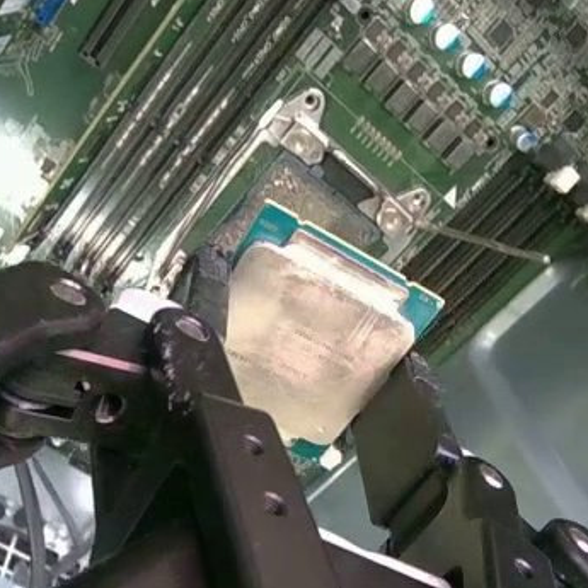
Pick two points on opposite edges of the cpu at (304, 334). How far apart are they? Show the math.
Physical size: about 4.0 cm
Opposite edges: (229, 287), (381, 382)
Apparent size = sqrt((381 - 229)^2 + (382 - 287)^2) = 179 px
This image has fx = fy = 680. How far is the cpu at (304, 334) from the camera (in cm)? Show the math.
Distance from the camera = focal length * physical size / apparent size = 680 * 4.0 / 179 = 15.2 cm
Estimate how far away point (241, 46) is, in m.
0.227
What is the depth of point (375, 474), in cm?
14.1
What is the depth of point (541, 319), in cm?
27.4
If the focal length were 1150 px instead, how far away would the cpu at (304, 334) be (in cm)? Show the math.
Distance from the camera = focal length * physical size / apparent size = 1150 * 4.0 / 179 = 25.7 cm
